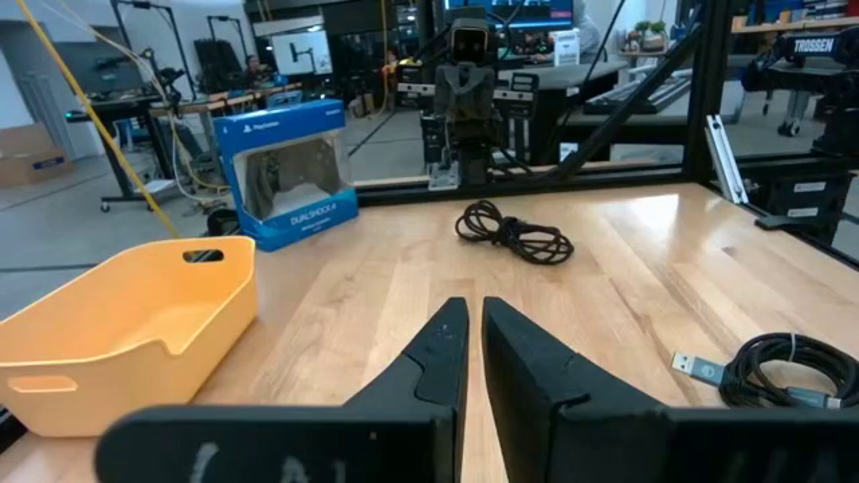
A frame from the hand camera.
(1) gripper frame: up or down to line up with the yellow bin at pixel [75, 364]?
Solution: The gripper should go down.
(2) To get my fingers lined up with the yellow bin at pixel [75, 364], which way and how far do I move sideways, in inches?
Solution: Just about 9.1 inches to the left.
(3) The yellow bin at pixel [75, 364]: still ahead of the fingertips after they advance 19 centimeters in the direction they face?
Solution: no
